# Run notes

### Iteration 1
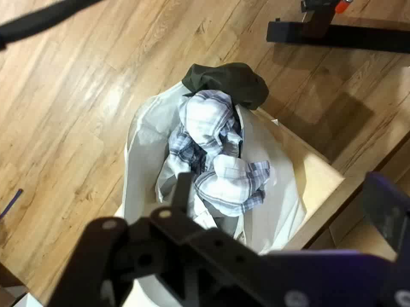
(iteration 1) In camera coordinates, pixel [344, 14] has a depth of 1.20m.

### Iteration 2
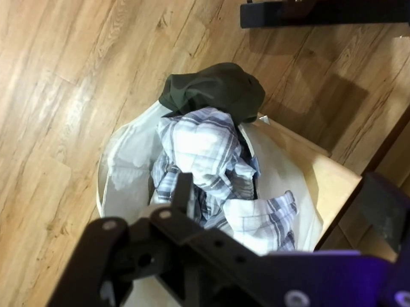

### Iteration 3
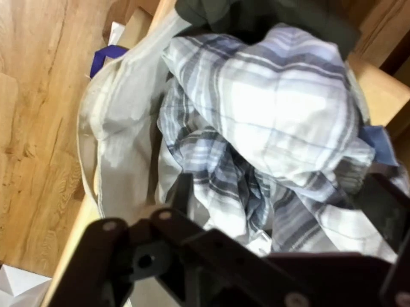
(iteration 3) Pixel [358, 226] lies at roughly 0.22m from the camera.
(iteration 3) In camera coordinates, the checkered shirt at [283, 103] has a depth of 0.20m.
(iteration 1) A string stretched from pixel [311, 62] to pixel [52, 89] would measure 1.25m.
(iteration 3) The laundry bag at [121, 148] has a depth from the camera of 0.32m.
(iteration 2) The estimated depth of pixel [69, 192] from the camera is 1.39m.
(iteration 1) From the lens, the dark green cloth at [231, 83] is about 0.61m away.
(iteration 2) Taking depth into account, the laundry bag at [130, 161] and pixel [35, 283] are 1.32m apart.
